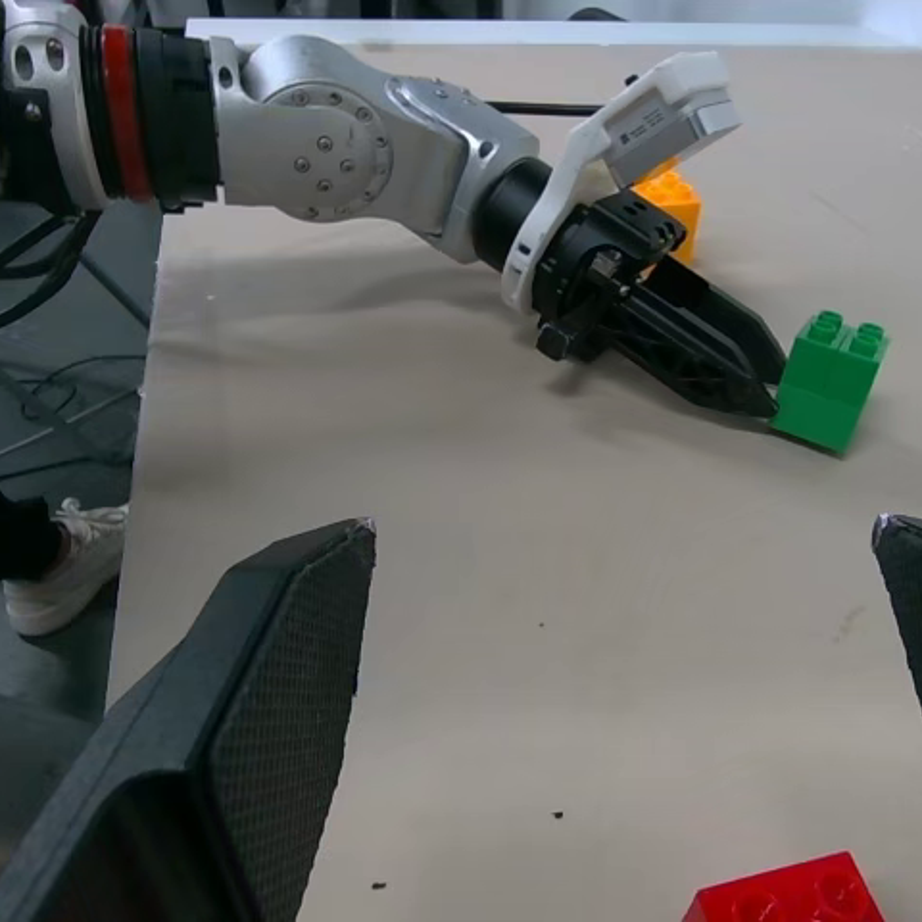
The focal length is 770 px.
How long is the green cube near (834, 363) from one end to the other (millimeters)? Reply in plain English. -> Maybe 43 mm.
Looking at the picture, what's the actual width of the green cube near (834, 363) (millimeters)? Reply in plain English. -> 29 mm, roughly.
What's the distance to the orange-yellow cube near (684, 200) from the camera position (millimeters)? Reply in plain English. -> It's about 361 mm away.
